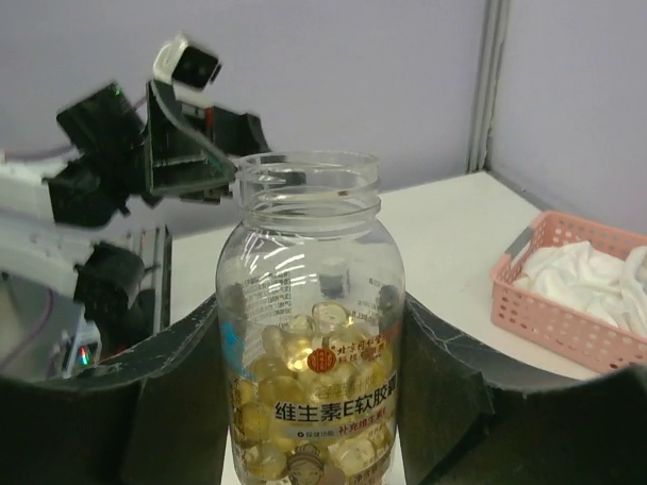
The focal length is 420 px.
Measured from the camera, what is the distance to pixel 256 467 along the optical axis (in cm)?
10.7

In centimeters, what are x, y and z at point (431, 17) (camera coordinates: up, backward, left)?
(43.4, -79.9, -20.8)

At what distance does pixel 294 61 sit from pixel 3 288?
675 mm

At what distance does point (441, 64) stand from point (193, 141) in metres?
0.689

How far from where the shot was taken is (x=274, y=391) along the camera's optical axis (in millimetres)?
96

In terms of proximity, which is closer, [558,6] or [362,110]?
[558,6]

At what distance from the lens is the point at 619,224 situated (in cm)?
68.2

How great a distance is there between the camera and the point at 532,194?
85.4cm

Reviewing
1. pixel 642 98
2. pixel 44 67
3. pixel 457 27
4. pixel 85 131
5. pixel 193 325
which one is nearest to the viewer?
pixel 193 325

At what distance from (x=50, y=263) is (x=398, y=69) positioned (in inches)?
27.49

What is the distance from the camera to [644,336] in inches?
18.09

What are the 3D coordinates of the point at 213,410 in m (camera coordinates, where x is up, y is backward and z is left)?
(-0.041, -0.101, 0.027)

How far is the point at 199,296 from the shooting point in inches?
26.82

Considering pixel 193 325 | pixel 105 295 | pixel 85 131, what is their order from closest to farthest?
pixel 193 325 < pixel 85 131 < pixel 105 295

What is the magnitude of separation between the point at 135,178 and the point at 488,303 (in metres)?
0.500

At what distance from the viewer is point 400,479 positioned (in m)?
0.420

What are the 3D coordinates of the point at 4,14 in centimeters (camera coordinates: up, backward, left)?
(33.7, -60.5, 47.1)

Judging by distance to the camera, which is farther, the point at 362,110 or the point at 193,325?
the point at 362,110

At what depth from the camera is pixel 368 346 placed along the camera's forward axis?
9.6cm

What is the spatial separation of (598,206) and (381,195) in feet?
1.304

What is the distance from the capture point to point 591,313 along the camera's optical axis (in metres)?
0.493

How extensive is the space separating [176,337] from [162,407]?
0.027 m

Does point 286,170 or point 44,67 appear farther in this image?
point 44,67
